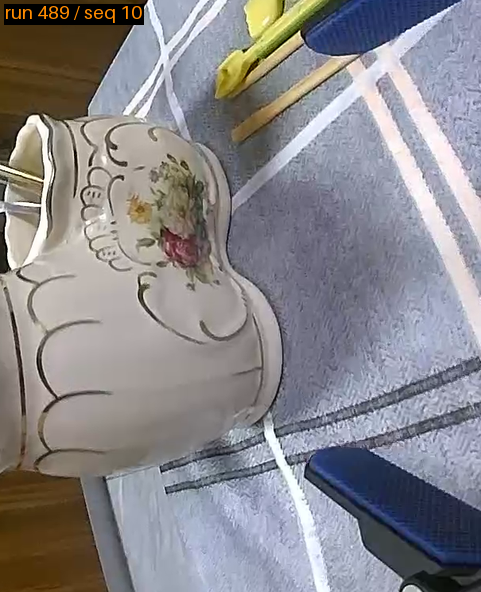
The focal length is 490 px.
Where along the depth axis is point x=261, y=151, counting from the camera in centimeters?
22.8
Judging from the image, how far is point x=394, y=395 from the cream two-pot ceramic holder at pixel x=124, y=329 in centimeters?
10.1
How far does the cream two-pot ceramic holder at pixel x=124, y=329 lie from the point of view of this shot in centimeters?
16.5
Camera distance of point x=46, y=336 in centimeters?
15.2
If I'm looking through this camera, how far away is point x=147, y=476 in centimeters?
134.9
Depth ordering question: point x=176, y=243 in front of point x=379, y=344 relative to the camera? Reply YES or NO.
NO
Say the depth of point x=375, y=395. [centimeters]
18.1
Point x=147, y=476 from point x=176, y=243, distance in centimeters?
128.8
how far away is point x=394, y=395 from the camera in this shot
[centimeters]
17.3
